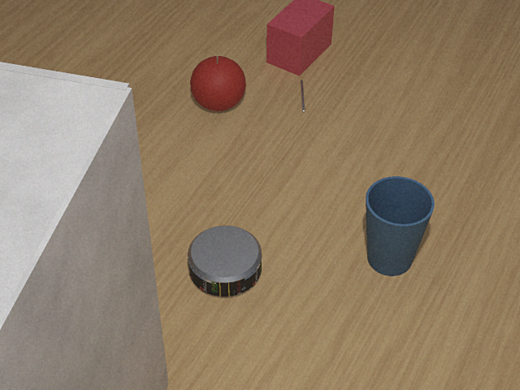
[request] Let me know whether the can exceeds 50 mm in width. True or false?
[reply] True.
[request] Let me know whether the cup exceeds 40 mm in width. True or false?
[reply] True.
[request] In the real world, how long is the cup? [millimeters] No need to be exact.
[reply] 115
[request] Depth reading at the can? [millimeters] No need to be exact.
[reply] 1002
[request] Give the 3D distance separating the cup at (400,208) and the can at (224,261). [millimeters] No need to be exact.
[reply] 214
